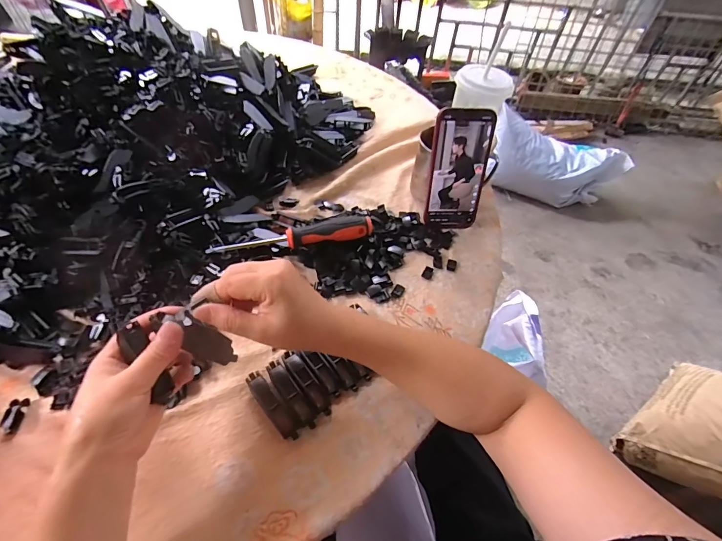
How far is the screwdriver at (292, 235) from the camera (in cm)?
46.0
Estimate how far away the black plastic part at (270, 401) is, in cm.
35.3
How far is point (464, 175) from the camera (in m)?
0.484
